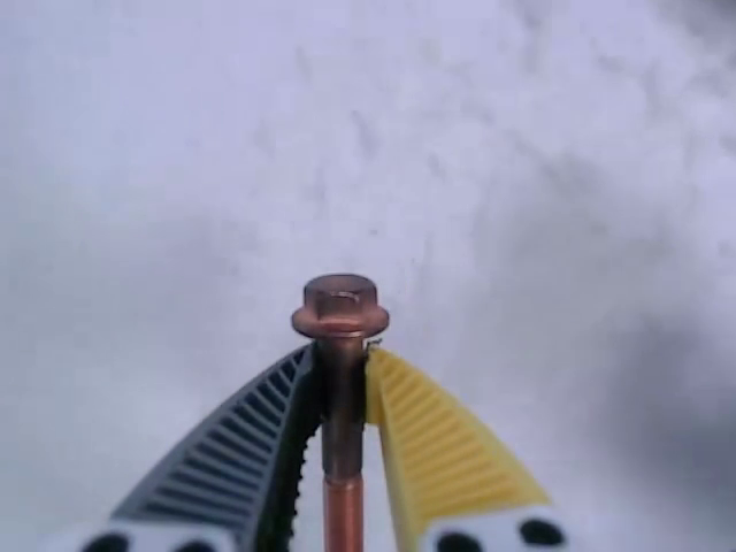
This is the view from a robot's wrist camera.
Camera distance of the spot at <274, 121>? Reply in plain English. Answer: Around 0.165 meters.
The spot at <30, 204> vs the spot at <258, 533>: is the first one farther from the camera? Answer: yep
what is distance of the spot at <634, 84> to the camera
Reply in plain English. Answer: 0.157 meters or so.
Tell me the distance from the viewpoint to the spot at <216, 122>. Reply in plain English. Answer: About 0.165 meters.
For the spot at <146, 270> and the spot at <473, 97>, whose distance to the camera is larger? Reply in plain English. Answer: The spot at <146, 270> is more distant.
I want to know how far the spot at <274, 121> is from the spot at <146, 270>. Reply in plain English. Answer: Straight line: 0.073 meters.
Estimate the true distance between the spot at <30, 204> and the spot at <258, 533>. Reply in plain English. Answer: ~0.157 meters
